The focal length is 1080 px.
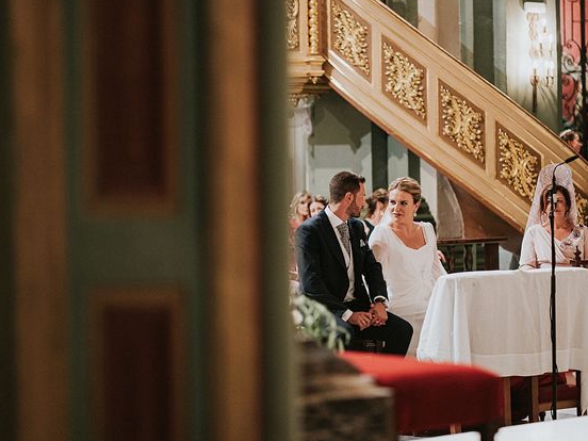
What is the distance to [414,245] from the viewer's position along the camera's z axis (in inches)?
281

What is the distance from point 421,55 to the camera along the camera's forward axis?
10.5 m

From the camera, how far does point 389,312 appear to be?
6976mm

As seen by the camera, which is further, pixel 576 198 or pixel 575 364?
pixel 576 198

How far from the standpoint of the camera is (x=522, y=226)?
33.6 ft

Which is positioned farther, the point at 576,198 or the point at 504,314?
the point at 576,198

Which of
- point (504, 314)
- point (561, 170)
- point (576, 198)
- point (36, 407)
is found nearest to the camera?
point (36, 407)

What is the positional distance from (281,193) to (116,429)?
501 mm

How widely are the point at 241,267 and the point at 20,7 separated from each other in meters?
0.57

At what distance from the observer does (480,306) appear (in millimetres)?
6145

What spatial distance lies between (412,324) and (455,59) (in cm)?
411

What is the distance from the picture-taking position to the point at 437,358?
6.15m

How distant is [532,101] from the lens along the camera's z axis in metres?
11.9

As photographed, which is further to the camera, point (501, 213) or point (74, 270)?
point (501, 213)

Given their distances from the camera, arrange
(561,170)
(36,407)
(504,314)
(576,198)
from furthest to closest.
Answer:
(576,198), (561,170), (504,314), (36,407)

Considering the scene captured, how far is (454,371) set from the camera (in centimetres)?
322

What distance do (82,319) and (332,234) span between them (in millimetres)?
4876

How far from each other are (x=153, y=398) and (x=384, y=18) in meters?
9.07

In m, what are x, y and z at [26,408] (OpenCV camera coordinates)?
(-0.44, 0.31, 1.77)

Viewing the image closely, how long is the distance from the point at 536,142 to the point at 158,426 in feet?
29.3

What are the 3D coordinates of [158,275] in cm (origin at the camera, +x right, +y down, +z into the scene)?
(-23, 9, 184)

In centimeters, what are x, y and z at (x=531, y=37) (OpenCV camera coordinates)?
(259, -200, 1182)

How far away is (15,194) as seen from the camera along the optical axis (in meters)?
1.78
